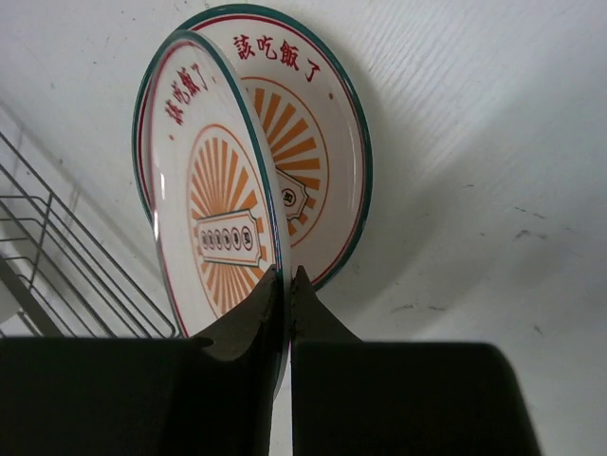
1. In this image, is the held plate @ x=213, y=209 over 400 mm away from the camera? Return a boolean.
false
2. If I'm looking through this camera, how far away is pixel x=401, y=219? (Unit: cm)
22.7 cm from the camera.
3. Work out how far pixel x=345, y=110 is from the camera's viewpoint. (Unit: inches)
Maybe 8.2 in.
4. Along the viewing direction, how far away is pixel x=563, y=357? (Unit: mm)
Depth: 202 mm.
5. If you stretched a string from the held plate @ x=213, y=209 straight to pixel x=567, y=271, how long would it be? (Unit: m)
Around 0.189 m, point to point.
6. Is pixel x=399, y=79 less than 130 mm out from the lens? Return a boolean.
false
